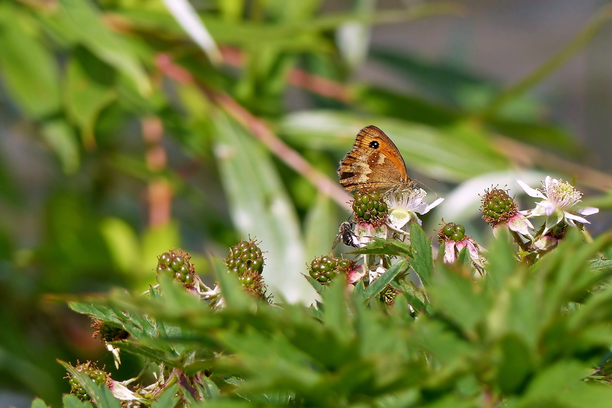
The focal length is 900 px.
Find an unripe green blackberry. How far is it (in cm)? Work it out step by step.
Position in the image: (329, 268)
Opposite edges: (309, 272), (354, 263)
Size in pixels = √((354 - 309)² + (272 - 263)²) = 46 px
True size ≈ 1.5 cm
Depth = focal length · true size / size in pixels = 900 · 1.5 / 46 = 29.3 cm
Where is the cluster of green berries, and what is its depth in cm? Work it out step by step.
Position in the image: (248, 266)
Opposite edges: (238, 242), (261, 298)
Size in pixels = √((261 - 238)² + (298 - 242)²) = 61 px
True size ≈ 1.9 cm
Depth = focal length · true size / size in pixels = 900 · 1.9 / 61 = 28.0 cm
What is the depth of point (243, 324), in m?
0.23
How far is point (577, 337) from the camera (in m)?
0.22
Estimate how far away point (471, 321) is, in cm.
22.8
